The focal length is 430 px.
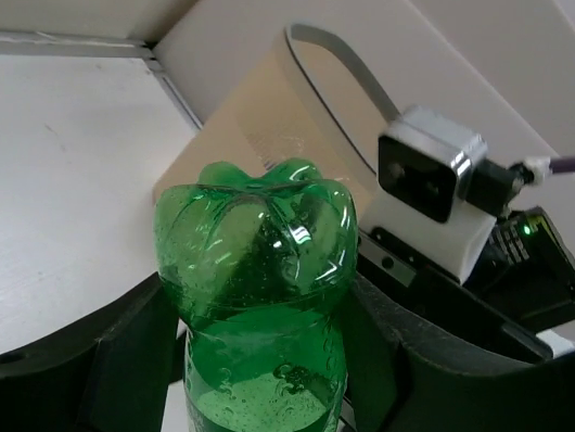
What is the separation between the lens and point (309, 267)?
4.59 inches

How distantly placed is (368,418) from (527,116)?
72.8 centimetres

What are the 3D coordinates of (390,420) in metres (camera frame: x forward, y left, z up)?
(0.080, -0.020, -0.039)

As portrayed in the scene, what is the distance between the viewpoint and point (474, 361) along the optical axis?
6.7 centimetres

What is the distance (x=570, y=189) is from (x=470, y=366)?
0.772m

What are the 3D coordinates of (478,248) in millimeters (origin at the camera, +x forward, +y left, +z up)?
(206, -92, -16)

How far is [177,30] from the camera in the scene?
82.2cm

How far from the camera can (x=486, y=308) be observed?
0.180 meters

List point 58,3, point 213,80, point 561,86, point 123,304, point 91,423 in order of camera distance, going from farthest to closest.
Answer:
1. point 213,80
2. point 561,86
3. point 58,3
4. point 123,304
5. point 91,423

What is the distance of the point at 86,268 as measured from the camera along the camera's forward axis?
47.6 cm

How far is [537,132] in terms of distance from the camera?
0.694 meters

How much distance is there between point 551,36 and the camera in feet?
2.145

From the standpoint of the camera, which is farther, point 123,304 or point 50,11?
point 50,11

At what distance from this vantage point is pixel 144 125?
679 millimetres

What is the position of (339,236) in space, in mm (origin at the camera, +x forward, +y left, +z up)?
(122, -15, -6)

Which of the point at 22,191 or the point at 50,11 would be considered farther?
the point at 50,11

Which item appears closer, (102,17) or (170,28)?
(102,17)

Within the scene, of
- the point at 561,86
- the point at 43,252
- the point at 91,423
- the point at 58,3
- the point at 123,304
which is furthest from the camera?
the point at 561,86

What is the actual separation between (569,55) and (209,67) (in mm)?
598

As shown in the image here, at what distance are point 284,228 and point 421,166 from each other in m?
0.101

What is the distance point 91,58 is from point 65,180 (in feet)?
0.850

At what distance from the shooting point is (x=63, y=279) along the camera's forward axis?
1.481 ft
